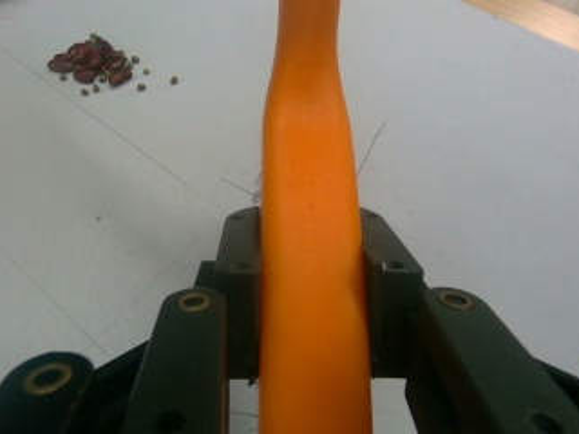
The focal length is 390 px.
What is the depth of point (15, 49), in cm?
28.0
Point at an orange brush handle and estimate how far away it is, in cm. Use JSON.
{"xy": [315, 353], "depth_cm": 7.7}
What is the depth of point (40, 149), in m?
0.238
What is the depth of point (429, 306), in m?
0.069
